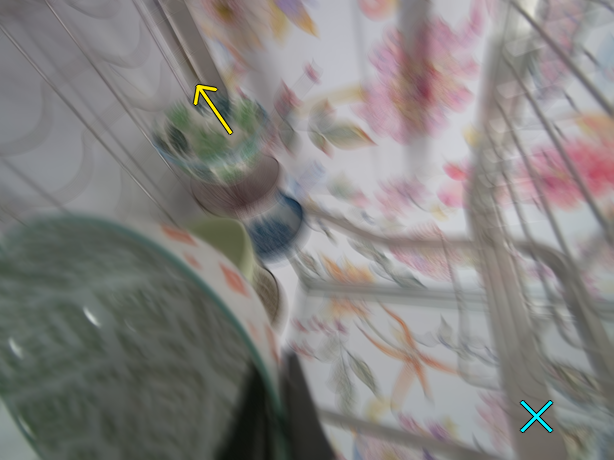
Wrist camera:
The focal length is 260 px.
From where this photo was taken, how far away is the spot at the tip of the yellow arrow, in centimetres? 30.6 centimetres
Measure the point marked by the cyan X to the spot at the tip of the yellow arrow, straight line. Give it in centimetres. 43.3 centimetres
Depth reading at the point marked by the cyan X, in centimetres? 21.3 centimetres
